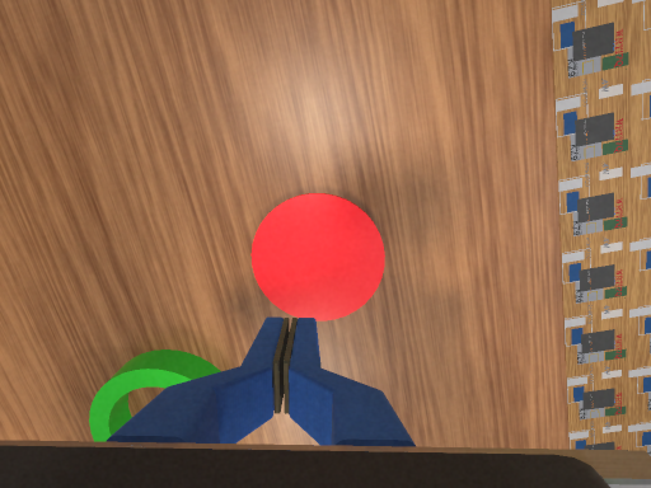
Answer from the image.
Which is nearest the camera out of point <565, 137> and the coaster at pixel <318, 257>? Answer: The coaster at pixel <318, 257>.
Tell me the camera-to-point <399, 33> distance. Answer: About 203 mm.
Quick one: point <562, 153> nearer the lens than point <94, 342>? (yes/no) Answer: No.
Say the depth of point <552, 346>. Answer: About 250 mm.
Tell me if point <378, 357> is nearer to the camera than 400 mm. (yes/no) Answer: Yes.
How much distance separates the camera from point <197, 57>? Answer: About 211 mm.
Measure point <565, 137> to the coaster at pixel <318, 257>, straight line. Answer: About 939 mm.
